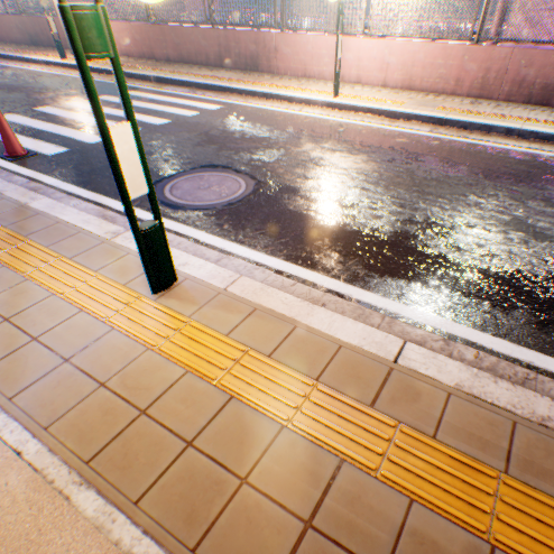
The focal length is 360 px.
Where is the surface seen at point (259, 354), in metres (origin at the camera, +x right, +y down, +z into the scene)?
(-0.10, 0.50, 2.24)

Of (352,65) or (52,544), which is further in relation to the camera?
(352,65)

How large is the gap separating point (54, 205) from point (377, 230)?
3469 millimetres

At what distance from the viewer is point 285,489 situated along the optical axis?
158 centimetres

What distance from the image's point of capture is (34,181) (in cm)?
523

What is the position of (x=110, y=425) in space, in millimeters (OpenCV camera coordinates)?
(-860, 781, 1903)

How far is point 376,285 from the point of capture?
312cm

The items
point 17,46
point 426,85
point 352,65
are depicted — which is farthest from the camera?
point 17,46

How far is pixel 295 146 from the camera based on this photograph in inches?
249

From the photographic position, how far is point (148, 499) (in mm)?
1589

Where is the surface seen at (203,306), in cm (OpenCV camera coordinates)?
(-52, 22, 265)

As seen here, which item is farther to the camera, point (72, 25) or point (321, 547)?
point (72, 25)

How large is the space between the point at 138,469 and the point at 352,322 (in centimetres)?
152

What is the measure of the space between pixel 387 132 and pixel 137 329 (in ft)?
20.5

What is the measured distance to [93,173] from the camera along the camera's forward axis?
17.8 feet

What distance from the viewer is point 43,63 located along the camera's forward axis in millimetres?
13672

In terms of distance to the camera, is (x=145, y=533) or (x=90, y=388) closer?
(x=145, y=533)

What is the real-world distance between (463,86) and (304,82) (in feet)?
13.5

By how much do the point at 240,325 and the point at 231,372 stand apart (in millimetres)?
415

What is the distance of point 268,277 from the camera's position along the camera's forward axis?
3250 mm

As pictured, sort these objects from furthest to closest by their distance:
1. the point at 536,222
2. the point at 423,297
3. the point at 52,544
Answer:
the point at 536,222
the point at 423,297
the point at 52,544

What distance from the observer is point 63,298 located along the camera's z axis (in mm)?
2784

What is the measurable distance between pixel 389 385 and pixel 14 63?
17.9 meters
